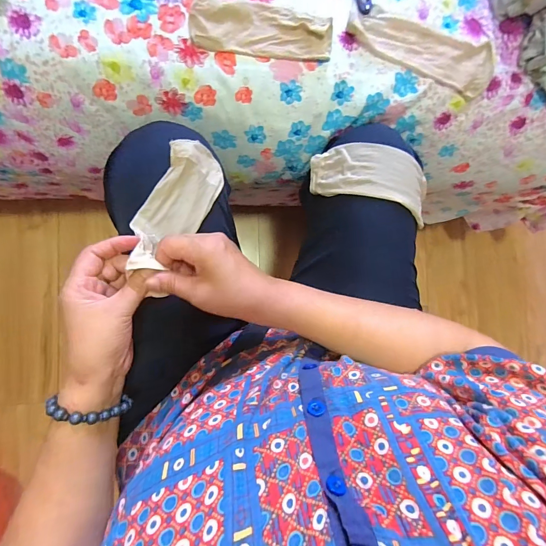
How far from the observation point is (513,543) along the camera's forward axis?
17.3 centimetres

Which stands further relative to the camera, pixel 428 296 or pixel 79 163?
pixel 428 296

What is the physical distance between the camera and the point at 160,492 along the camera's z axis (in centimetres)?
21.9

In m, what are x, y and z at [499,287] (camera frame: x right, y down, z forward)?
(0.703, 0.045, 1.026)

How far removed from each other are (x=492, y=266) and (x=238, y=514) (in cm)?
109.1

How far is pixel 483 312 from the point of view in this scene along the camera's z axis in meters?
1.013

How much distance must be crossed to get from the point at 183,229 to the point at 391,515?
0.311 meters

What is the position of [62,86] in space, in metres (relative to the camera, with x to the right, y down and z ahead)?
(-0.260, -0.231, 0.410)

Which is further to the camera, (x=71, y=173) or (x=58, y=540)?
(x=71, y=173)

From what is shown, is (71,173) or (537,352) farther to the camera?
(537,352)

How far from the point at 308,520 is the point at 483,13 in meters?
0.653

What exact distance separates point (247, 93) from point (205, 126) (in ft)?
0.246

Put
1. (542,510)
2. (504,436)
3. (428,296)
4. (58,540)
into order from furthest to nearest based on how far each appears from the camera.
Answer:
(428,296)
(58,540)
(504,436)
(542,510)

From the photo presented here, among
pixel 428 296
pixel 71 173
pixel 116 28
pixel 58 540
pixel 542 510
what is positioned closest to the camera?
pixel 542 510

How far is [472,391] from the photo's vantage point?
27.1 centimetres

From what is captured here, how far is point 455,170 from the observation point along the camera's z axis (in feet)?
1.875

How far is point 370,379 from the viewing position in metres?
0.277

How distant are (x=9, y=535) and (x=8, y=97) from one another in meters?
0.470

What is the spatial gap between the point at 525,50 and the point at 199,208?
513mm

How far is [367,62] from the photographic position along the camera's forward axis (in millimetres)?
448

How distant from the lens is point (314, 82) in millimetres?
447

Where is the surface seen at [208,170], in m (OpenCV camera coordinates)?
(-0.077, -0.123, 0.397)

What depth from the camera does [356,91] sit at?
455 millimetres
